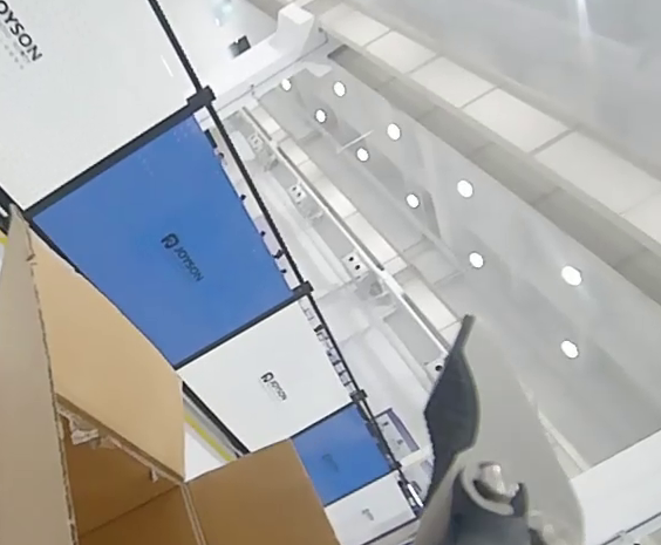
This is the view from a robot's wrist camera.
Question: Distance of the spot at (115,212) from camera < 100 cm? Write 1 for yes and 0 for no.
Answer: 0

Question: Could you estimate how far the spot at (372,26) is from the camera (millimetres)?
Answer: 11717 mm.

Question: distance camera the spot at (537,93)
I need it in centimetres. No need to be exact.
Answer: That's 1003 cm.

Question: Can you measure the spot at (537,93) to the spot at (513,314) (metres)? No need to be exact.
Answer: 3.94 m or so.

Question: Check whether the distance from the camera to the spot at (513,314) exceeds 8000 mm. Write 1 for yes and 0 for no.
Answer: 1

